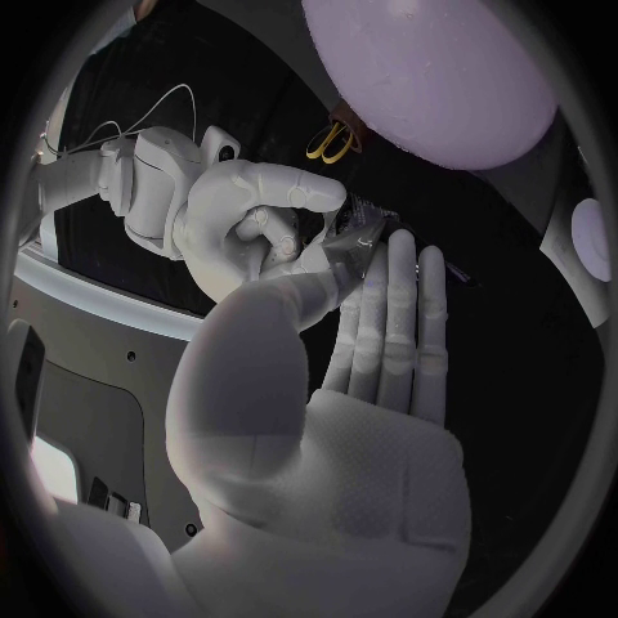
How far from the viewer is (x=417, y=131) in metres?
0.061

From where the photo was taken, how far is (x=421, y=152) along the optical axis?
7.6 cm
